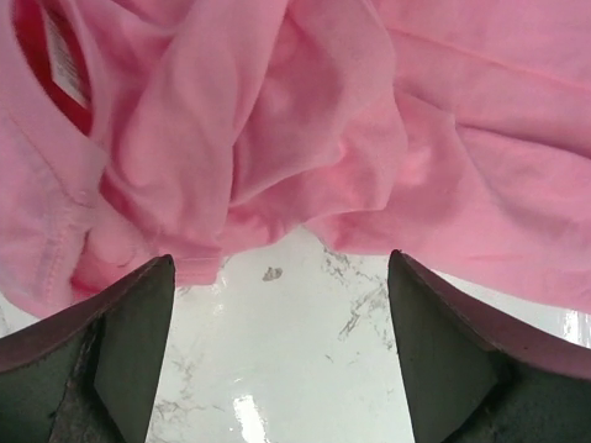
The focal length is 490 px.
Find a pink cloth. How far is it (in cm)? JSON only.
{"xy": [438, 84], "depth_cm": 23.5}
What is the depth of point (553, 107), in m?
0.24
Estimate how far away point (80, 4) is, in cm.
18.3
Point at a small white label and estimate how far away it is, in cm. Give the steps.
Location: (64, 74)
Edge pixels: (43, 8), (73, 99)
Size in pixels = √((73 - 43)² + (99 - 8)²) = 96 px
Physical size ≈ 2.9 cm
Depth = focal length × physical size / size in pixels = 490 × 2.9 / 96 = 14.8 cm
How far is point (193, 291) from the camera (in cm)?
25.6
